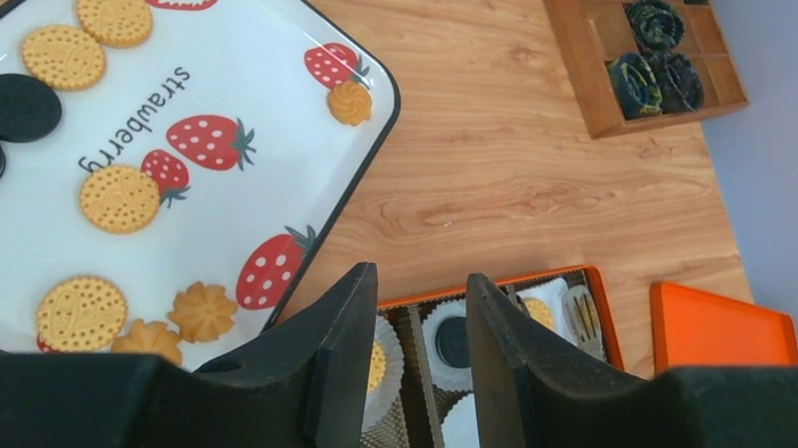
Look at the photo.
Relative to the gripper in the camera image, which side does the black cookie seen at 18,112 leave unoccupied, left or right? Right
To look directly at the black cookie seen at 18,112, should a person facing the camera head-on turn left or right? Right
